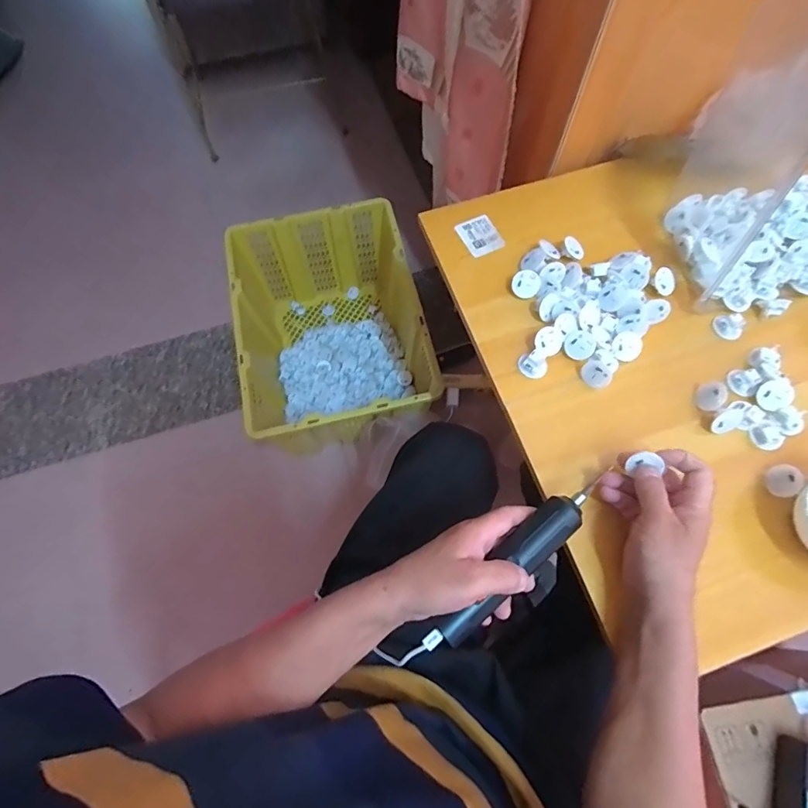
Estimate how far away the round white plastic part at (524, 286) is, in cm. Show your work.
Edges: (510, 285), (541, 285)
Real size ≈ 3.8 cm
Apparent size = 541 - 510 = 31 px
Focal length ≈ 440 px
Depth = focal length × real size / apparent size = 440 × 3.8 / 31 = 53.9 cm
